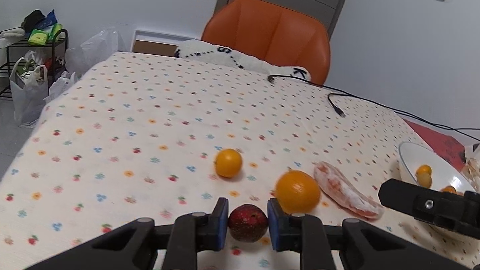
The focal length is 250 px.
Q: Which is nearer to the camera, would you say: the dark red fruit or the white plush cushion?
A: The dark red fruit.
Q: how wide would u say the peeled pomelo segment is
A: Approx. 2.3 cm.
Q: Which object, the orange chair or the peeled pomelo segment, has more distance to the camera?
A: The orange chair.
